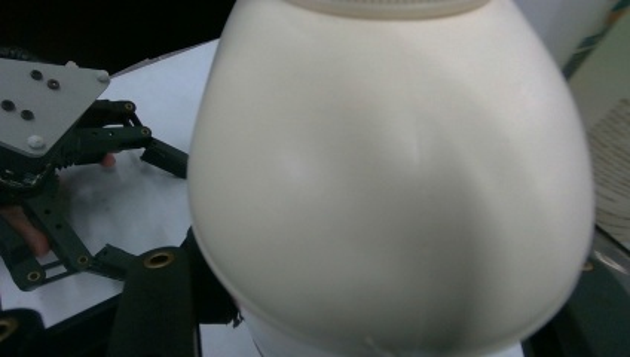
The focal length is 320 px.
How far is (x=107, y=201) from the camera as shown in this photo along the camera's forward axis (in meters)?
0.26

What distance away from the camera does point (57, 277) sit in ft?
0.60

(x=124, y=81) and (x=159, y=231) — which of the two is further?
(x=124, y=81)

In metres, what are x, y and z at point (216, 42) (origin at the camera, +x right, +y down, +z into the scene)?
(-0.116, -0.162, 0.381)

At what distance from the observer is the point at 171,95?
1.081 feet

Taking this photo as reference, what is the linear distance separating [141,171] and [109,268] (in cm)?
10.7

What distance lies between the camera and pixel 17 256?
0.541ft

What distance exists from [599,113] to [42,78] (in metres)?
0.26

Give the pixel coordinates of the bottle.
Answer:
(394, 171)

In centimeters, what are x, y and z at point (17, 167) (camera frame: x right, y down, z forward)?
(-15.0, -0.6, 16.2)

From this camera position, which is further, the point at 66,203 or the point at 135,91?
the point at 135,91

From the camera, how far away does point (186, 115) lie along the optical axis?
31.5cm

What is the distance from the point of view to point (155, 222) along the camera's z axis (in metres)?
0.25

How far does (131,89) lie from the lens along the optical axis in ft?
1.10

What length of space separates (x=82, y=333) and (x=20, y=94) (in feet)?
0.46

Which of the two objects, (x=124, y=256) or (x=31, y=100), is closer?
(x=31, y=100)

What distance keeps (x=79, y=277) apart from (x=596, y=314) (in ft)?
0.91

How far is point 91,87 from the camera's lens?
0.556 ft
